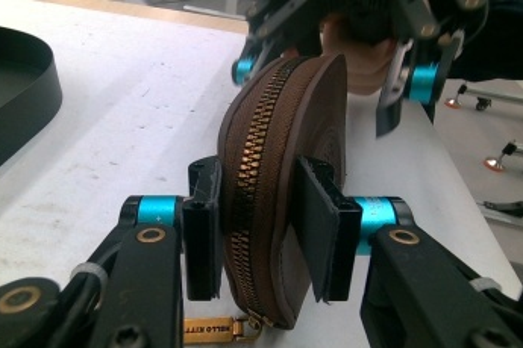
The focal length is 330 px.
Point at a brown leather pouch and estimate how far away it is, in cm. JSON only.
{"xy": [284, 123], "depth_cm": 8.9}
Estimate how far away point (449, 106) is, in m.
1.757
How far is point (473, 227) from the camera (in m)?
0.190
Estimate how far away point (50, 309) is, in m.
0.052
